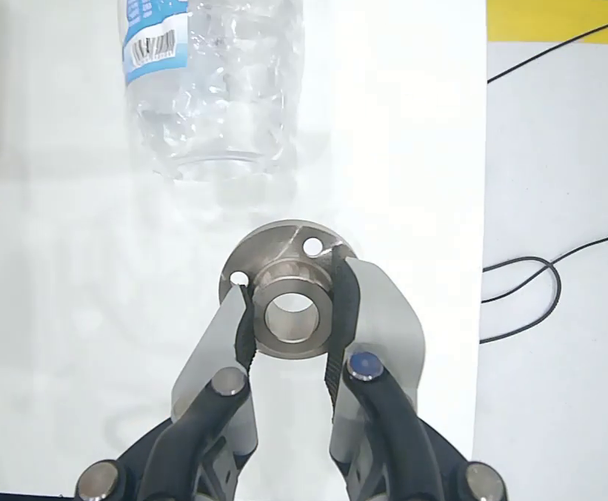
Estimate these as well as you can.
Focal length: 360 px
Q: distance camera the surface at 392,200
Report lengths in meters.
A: 0.193 m
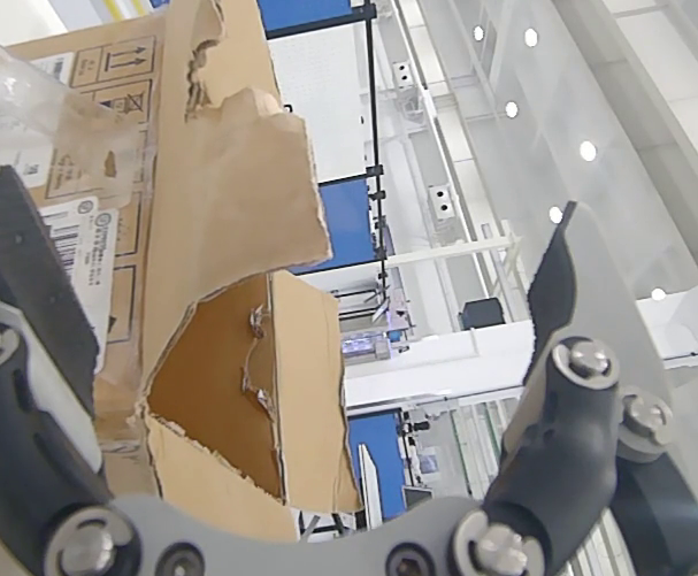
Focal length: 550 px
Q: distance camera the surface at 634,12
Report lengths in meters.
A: 5.441 m
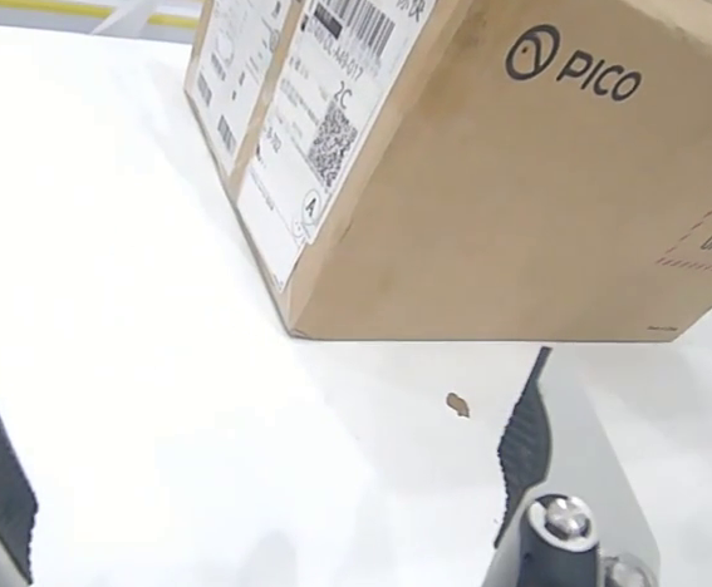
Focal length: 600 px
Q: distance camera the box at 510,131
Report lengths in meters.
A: 0.239 m
